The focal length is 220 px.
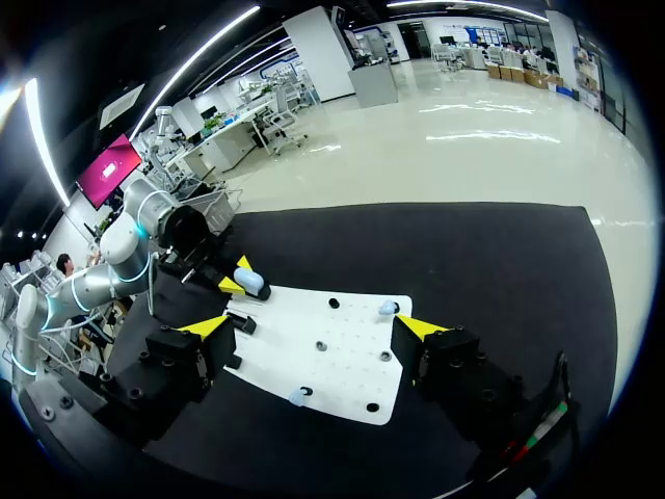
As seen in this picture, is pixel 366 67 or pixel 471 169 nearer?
pixel 471 169

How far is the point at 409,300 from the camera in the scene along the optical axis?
24.8 centimetres

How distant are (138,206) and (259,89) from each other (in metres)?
4.953

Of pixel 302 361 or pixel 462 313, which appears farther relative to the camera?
pixel 302 361

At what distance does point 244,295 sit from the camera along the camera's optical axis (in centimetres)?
35.8

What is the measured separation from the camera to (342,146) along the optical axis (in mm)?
2498

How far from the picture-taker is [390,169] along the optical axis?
179.4 cm

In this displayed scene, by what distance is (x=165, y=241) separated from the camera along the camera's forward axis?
0.303m

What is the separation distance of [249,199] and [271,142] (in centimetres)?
147.8

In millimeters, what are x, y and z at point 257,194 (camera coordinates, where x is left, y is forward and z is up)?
(729, 2447, 557)

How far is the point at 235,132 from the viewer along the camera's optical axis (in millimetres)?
3545

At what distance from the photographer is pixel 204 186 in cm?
197.3

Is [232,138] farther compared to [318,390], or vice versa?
[232,138]

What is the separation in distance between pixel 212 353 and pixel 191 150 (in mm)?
4226

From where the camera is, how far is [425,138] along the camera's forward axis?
1.943 meters

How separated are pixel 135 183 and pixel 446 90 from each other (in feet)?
14.935

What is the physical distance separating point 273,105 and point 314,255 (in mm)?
3552

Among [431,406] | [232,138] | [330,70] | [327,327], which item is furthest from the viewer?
[330,70]

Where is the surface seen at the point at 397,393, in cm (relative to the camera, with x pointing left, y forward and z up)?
(-8.2, 18.3, -16.1)

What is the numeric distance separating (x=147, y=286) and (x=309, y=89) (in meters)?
5.572

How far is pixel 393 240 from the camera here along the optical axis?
32.4 cm

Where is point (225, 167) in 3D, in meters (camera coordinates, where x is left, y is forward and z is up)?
(1.750, 3.673, 1.397)

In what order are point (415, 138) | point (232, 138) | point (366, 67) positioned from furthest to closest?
point (232, 138)
point (366, 67)
point (415, 138)
